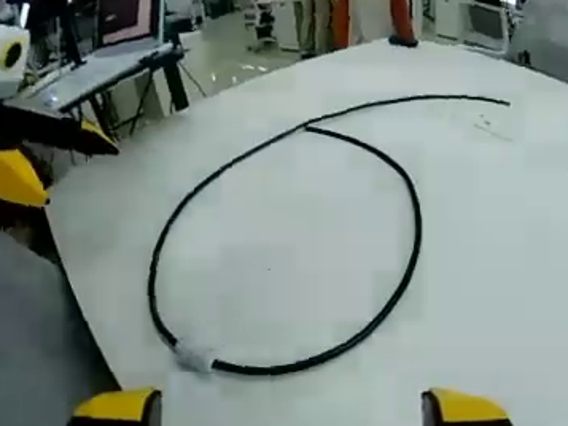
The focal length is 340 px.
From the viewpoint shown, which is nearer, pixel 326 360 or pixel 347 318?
pixel 326 360

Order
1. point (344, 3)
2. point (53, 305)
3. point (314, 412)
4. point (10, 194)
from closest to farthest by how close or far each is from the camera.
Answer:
point (10, 194) → point (314, 412) → point (53, 305) → point (344, 3)

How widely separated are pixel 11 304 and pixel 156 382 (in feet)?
0.528

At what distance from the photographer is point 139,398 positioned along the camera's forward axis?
0.254 feet

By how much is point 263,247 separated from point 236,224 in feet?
0.153

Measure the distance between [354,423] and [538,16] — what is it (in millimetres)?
1706

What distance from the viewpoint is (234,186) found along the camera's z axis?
1.321 ft

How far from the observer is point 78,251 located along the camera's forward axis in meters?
0.351

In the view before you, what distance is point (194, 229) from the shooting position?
0.350m

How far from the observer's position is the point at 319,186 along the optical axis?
0.379 meters

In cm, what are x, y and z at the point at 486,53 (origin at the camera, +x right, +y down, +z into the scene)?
(89.9, -75.4, 119.7)

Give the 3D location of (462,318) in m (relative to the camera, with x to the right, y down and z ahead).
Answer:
(0.139, 0.080, 0.225)

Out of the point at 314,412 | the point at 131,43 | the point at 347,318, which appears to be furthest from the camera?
the point at 131,43

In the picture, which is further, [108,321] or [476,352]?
[108,321]

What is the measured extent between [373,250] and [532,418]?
7.87 inches

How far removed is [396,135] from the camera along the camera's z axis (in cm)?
45.4

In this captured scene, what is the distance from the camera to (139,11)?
509 mm

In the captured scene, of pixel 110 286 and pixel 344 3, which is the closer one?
pixel 110 286

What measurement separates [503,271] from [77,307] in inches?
17.31

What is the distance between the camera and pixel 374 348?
0.721ft

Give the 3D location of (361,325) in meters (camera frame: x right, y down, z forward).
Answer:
(0.059, 0.084, 0.237)

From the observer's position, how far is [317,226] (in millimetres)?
328

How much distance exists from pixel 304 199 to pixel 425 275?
15.6 centimetres
